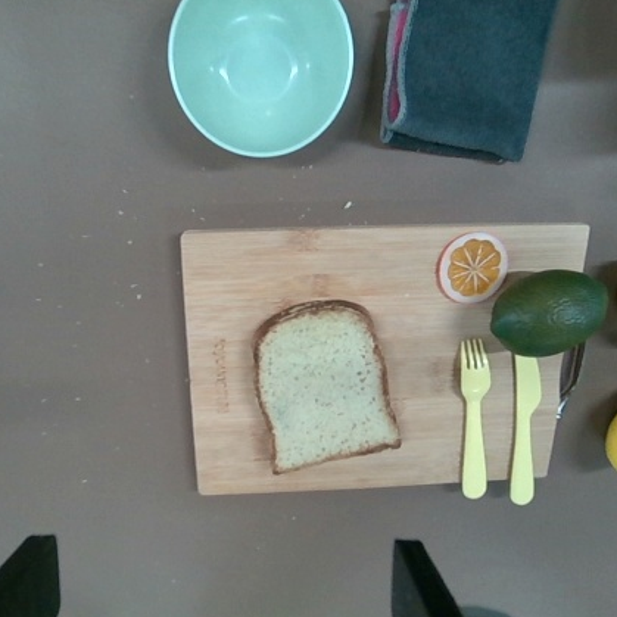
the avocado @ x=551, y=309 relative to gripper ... 22.1 centimetres to the right, 5.6 centimetres up, 26.0 centimetres forward
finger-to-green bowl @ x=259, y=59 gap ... 35.4 centimetres
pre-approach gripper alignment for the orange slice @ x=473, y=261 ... 17.7 centimetres to the right, 9.3 centimetres up
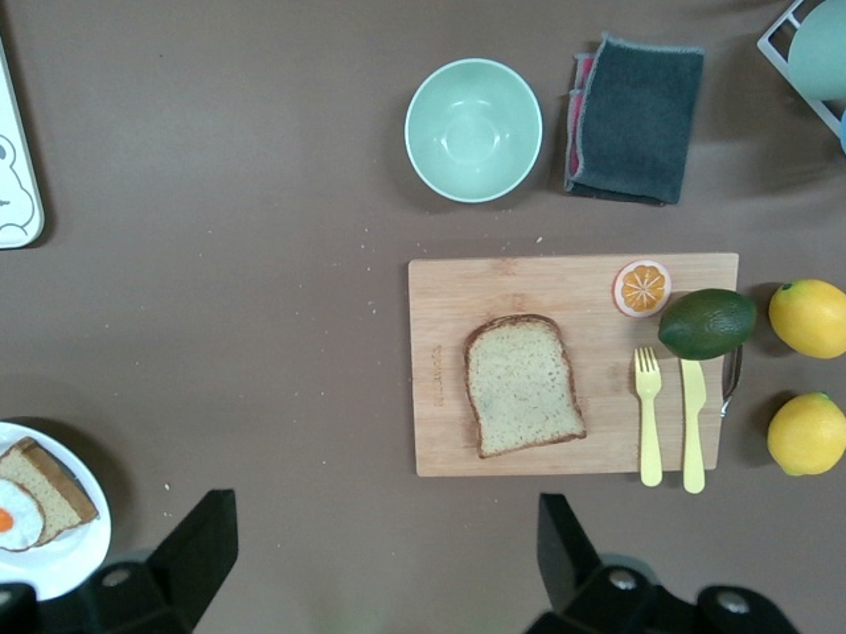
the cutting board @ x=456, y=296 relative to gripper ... 4.5 centimetres to the right, 4.1 centimetres up, 36.3 centimetres forward
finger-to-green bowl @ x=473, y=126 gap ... 40.2 centimetres
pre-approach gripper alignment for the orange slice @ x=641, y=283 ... 22.8 centimetres to the right, 5.5 centimetres up
